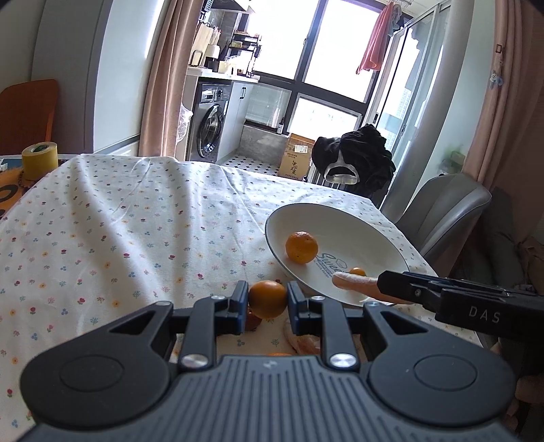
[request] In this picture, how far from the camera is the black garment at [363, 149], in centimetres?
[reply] 115.7 centimetres
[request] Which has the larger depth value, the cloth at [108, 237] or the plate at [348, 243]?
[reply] the plate
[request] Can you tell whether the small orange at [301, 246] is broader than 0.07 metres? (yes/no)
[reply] no
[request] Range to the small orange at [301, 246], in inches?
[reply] 11.8 inches
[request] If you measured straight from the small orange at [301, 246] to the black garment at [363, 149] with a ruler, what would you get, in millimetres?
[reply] 1043 millimetres
